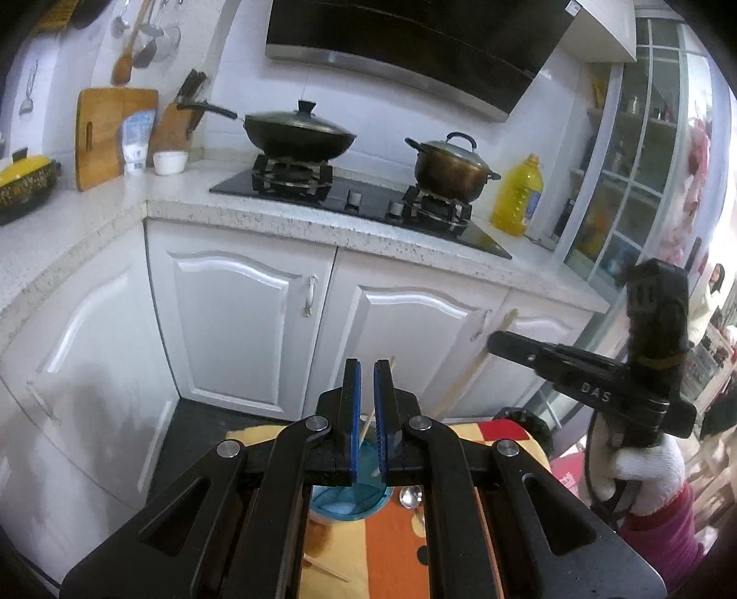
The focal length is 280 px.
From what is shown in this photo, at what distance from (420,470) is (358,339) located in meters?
0.65

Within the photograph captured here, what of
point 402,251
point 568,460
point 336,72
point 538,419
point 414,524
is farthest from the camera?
point 538,419

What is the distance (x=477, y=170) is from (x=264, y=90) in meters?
0.80

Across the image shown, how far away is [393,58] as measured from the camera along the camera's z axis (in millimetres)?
670

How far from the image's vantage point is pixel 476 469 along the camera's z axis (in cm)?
6.3

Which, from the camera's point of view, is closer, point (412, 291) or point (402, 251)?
point (402, 251)

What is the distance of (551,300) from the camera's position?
0.69 m

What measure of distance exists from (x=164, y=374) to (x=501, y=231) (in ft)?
4.32

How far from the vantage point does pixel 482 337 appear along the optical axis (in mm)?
744

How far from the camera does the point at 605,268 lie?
2.545 ft

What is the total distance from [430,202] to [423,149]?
16.8 cm

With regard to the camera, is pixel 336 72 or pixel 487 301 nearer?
pixel 487 301

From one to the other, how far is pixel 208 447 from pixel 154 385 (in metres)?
0.28

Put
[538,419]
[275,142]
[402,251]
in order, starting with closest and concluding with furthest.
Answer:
[402,251] → [275,142] → [538,419]

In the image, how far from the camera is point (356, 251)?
22.61 inches

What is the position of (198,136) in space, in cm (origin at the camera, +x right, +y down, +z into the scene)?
(-61.6, -61.0, 78.7)

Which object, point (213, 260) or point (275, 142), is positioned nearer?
point (213, 260)

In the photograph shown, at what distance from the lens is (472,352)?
0.78m

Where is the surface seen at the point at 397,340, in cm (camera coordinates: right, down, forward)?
(8.5, 10.1, 72.2)

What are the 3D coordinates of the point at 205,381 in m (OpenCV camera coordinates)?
(-0.505, 0.254, 0.775)

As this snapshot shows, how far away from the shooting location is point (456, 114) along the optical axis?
883 millimetres

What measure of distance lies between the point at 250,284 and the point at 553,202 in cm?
132.1

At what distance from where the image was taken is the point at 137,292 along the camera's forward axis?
0.51 metres
